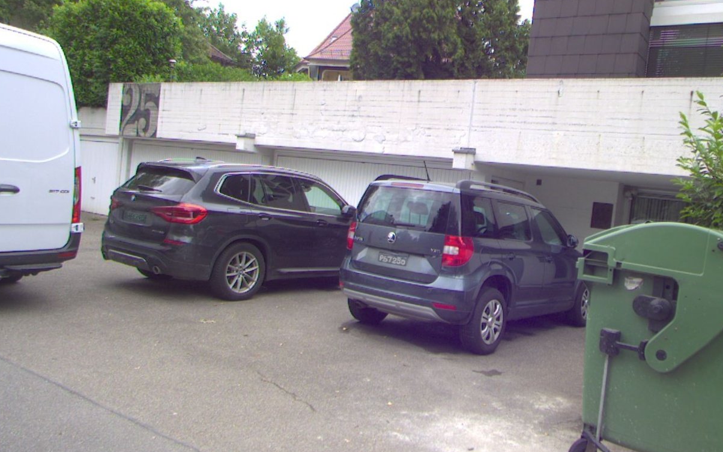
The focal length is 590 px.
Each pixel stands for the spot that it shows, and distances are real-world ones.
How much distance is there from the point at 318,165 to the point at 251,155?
7.00 ft

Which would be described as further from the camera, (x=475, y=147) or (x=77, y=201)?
(x=475, y=147)

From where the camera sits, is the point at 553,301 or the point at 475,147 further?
the point at 475,147

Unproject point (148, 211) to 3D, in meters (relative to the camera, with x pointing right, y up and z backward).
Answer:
(-2.40, 0.16, -7.21)

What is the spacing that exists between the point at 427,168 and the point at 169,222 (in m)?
5.35

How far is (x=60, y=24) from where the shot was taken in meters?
17.9

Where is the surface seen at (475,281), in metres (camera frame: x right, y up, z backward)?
(1.08, -0.50, -5.51)

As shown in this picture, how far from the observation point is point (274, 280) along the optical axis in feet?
26.3

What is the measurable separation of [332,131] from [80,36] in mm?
9684

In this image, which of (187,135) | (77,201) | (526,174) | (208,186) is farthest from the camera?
(187,135)

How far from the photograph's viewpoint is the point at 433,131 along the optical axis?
10.3 meters

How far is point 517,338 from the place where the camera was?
6744mm

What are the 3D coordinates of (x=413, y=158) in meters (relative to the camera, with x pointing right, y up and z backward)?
(0.98, 1.19, -10.95)

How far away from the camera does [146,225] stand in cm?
720

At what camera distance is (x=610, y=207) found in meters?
10.4

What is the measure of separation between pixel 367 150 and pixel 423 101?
4.76ft

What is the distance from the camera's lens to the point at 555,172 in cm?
970

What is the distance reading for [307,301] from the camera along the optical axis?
8.04 m

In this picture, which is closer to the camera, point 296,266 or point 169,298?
point 169,298

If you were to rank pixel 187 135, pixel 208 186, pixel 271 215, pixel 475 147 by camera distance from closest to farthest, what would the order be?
pixel 208 186, pixel 271 215, pixel 475 147, pixel 187 135

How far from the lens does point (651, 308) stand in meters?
2.89

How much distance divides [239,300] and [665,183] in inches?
267

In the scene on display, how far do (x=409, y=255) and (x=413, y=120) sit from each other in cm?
520
